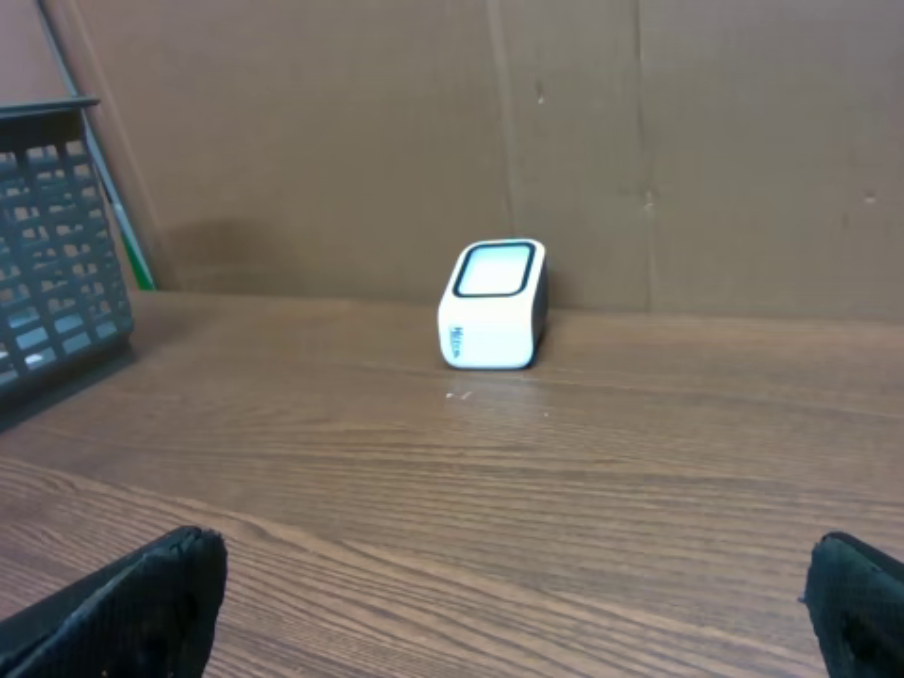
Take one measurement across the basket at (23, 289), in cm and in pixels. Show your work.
Real span ≈ 27.3 cm
Edge pixels: (26, 106), (26, 398)
Span in pixels = 398 - 106 = 292 px
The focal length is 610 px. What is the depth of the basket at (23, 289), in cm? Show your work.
Distance = focal length · real span / span in pixels = 610 · 27.3 / 292 = 57.0 cm
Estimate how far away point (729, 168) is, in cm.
55.2
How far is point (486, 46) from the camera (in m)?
0.593
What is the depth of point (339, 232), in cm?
78.1
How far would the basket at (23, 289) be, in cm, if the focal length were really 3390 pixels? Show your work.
Distance = focal length · real span / span in pixels = 3390 · 27.3 / 292 = 316.9 cm
